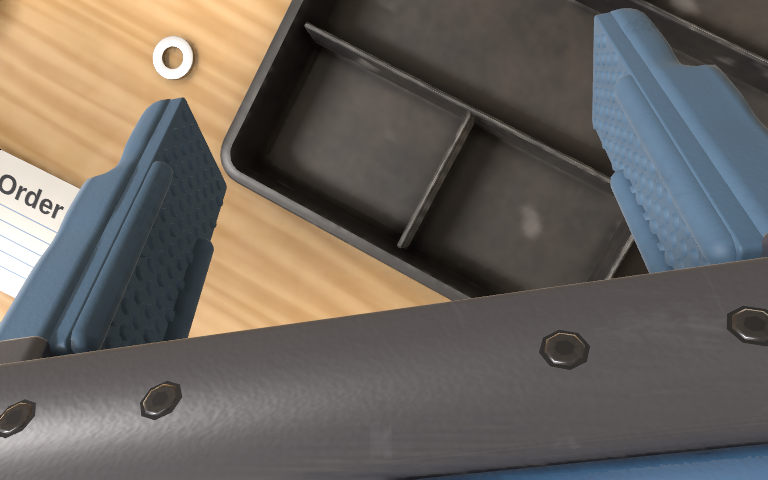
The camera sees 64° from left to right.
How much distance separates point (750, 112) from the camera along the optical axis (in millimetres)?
98

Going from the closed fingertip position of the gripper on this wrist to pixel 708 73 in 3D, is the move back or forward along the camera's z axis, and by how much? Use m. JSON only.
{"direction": "back", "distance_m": 0.043}

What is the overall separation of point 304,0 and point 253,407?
0.272m

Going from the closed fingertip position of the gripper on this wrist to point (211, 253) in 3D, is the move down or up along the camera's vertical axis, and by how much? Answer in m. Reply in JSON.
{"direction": "down", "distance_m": 0.035}

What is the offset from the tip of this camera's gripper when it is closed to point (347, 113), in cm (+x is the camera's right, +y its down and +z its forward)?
(-2.1, -3.6, 18.1)

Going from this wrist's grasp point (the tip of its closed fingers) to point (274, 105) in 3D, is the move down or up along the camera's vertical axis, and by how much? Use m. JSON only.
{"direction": "up", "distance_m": 0.039}

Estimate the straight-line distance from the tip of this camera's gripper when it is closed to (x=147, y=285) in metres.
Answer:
0.070

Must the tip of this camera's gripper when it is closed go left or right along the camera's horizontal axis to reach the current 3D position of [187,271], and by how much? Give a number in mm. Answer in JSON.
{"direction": "left", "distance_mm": 45}

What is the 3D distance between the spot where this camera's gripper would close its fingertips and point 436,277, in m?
0.157

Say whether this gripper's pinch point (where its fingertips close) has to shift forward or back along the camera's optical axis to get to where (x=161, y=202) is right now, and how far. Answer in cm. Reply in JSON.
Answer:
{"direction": "back", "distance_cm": 2.8}

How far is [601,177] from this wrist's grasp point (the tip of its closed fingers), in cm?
17.0

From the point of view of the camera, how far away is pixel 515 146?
1.050ft

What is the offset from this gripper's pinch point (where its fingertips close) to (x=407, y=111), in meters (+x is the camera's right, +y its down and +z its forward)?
(0.011, -0.036, 0.176)

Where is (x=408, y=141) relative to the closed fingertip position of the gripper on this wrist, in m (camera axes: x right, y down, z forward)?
(0.011, -0.020, 0.177)

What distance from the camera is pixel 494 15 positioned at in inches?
12.53

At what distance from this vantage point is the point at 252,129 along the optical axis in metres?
0.316

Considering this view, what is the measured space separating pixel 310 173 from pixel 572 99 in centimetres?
14.2

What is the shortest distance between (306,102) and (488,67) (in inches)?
3.87

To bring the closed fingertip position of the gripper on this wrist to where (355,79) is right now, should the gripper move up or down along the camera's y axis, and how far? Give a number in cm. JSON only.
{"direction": "up", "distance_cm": 5.4}

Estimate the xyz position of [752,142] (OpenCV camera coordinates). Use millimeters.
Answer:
(55, -15, 92)
